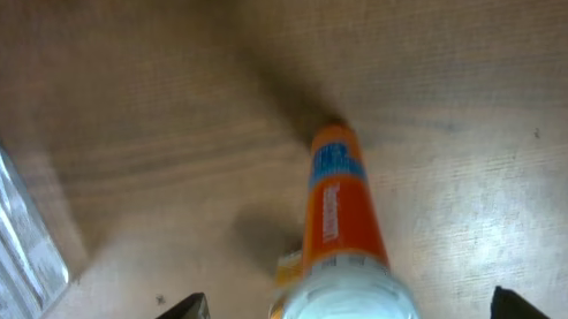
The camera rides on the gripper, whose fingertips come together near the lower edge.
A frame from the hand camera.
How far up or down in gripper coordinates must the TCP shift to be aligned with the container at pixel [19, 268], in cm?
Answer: Down: 6 cm.
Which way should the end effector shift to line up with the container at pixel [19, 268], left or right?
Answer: Left.
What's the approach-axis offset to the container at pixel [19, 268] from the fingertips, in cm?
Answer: 9 cm.
